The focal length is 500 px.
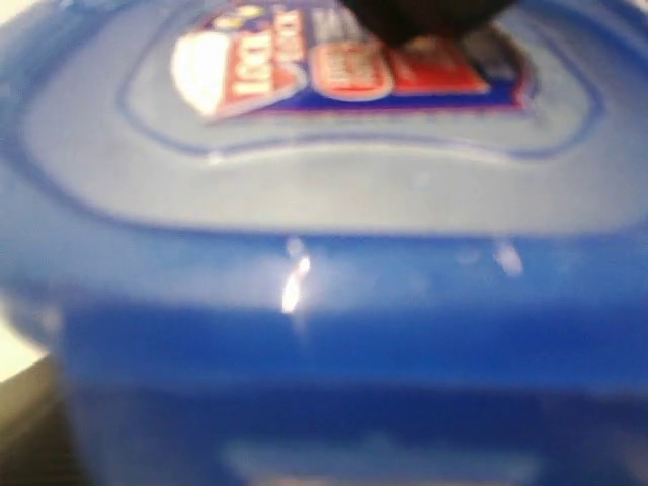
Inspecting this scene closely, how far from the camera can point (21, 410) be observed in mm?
73

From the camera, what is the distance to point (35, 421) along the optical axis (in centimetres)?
7.2

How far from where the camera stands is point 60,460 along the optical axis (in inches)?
2.93

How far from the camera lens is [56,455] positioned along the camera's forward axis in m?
0.073
